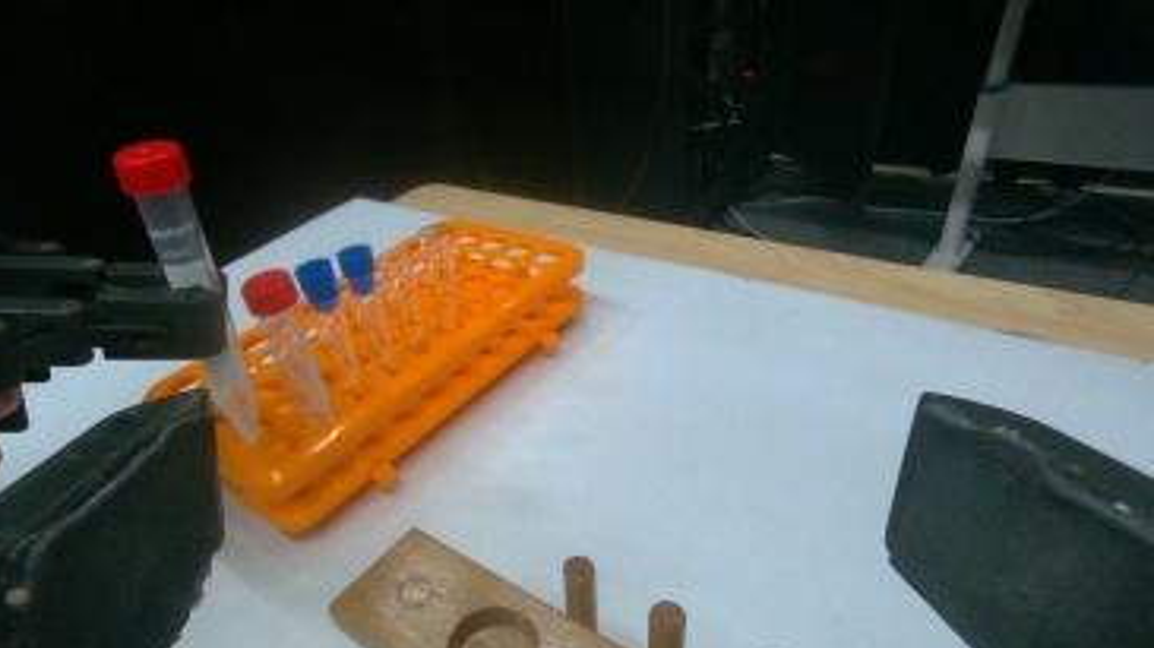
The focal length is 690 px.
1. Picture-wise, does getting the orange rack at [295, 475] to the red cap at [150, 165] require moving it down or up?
Up
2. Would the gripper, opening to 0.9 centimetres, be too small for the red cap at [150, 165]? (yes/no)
Yes
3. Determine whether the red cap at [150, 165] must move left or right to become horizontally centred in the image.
Right
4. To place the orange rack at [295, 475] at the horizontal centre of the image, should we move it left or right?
Right
